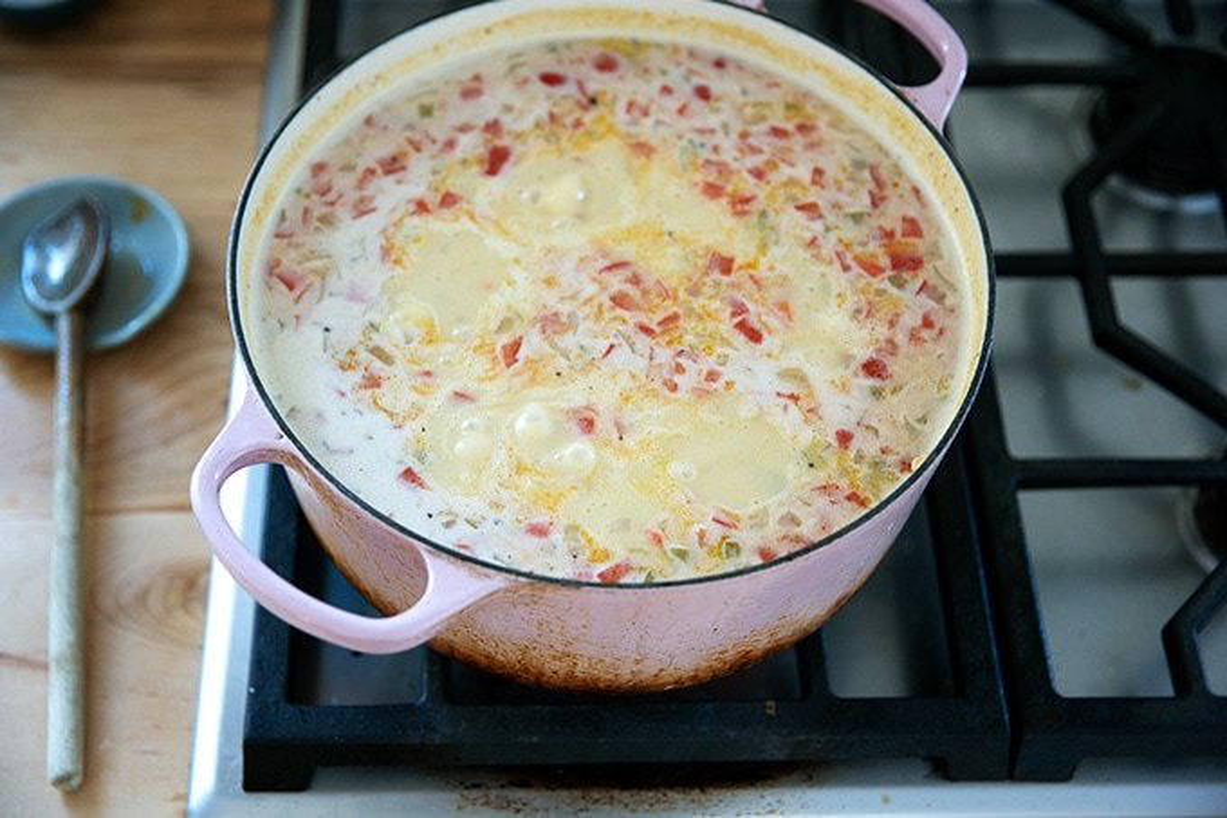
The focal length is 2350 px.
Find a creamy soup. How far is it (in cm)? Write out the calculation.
Location: (610, 309)
Edges: (253, 288), (968, 331)
Apparent size = √((968 - 253)² + (331 - 288)²) = 716 px
Actual size ≈ 25.4 cm
Distance = focal length × actual size / apparent size = 2350 × 25.4 / 716 = 83.4 cm
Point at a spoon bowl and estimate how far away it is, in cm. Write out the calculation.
Location: (65, 257)
Edges: (38, 311), (94, 199)
Apparent size = √((94 - 38)² + (311 - 199)²) = 125 px
Actual size ≈ 4.8 cm
Distance = focal length × actual size / apparent size = 2350 × 4.8 / 125 = 90.2 cm
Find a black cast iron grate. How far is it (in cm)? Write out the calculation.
Location: (634, 721)
Edges: (249, 705), (996, 683)
Apparent size = √((996 - 249)² + (705 - 683)²) = 747 px
Actual size ≈ 25.9 cm
Distance = focal length × actual size / apparent size = 2350 × 25.9 / 747 = 81.5 cm
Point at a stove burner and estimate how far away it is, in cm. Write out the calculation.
Location: (1168, 120)
Edges: (1153, 190), (1184, 44)
Apparent size = √((1184 - 1153)² + (190 - 44)²) = 149 px
Actual size ≈ 6.2 cm
Distance = focal length × actual size / apparent size = 2350 × 6.2 / 149 = 97.8 cm
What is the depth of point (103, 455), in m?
0.897
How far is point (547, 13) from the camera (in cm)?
89.3
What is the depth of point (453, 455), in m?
0.791
